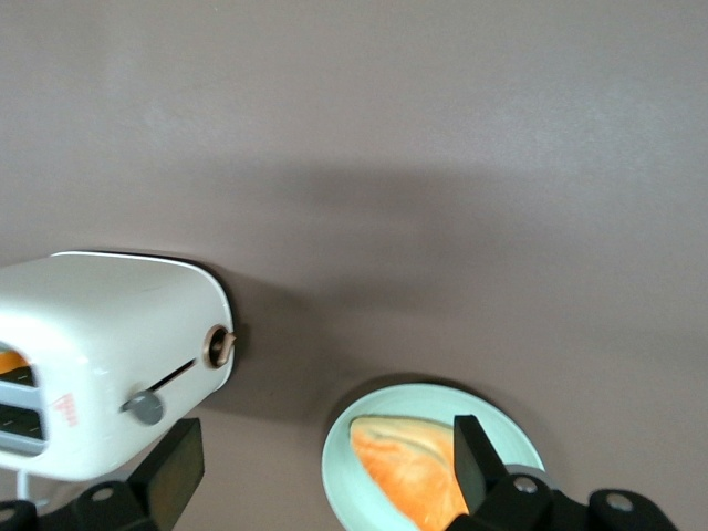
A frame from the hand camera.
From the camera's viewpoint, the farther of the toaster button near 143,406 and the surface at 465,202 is the surface at 465,202.
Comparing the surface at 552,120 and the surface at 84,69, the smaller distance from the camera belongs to the surface at 552,120.
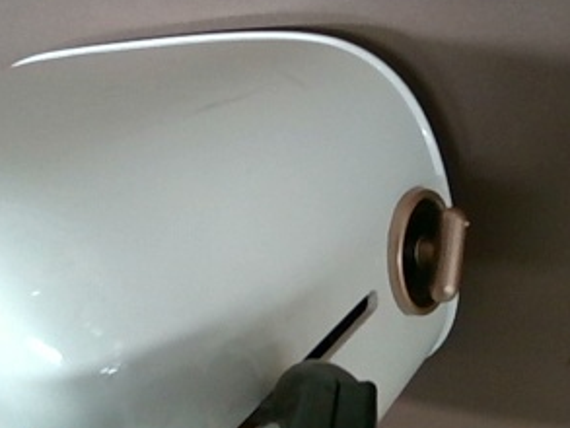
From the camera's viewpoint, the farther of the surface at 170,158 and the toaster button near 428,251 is the toaster button near 428,251.
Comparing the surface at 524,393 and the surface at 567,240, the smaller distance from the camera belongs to the surface at 567,240.
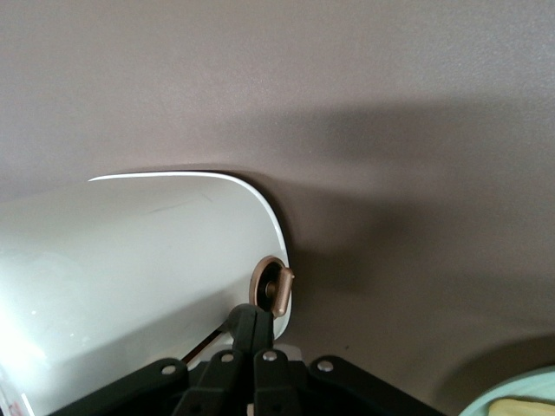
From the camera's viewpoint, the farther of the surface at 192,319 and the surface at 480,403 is the surface at 480,403.
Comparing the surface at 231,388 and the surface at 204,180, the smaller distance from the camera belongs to the surface at 231,388.
